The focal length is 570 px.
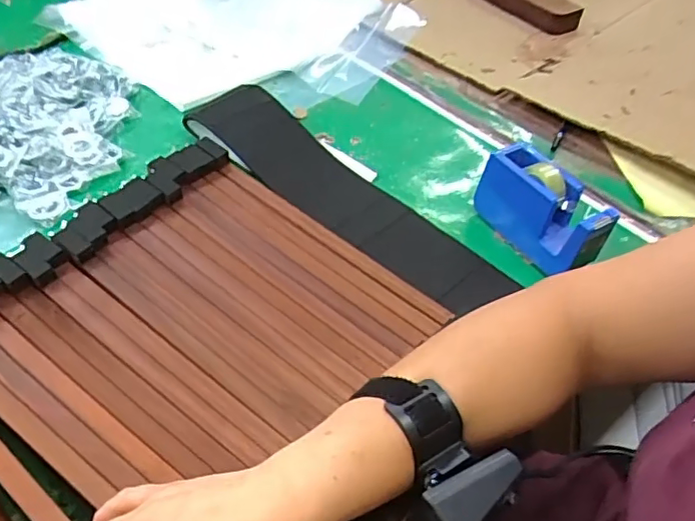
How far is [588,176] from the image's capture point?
670 mm

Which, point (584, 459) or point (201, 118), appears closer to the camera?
point (584, 459)

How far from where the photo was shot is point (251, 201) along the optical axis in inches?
20.82

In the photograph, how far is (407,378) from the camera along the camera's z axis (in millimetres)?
348

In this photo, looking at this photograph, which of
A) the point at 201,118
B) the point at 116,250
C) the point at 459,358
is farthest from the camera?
the point at 201,118

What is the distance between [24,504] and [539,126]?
66.6 cm

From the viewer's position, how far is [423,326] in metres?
0.458

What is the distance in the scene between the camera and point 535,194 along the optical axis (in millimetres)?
552

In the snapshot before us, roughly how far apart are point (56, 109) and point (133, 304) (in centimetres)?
36.7

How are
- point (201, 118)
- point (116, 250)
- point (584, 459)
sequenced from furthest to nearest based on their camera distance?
1. point (201, 118)
2. point (584, 459)
3. point (116, 250)

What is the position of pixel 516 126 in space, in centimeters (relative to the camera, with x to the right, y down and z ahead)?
(21.0, -16.7, 72.4)

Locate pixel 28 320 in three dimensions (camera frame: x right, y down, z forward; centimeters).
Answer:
(-24.1, 4.5, 41.9)

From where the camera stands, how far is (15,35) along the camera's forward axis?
908mm

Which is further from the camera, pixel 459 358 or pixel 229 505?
pixel 459 358

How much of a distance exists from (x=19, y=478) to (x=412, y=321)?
29.9 centimetres

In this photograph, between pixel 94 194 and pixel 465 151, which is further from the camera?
pixel 465 151

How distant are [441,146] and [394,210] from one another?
0.136m

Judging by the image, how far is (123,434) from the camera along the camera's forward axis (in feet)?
1.240

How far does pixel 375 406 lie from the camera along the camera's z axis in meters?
0.329

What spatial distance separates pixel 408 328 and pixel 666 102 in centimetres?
54.4

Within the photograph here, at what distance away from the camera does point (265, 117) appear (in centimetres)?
65.3

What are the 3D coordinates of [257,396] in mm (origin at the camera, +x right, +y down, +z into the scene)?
(-65, 99, 407)

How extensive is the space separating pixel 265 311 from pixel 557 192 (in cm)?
30.2
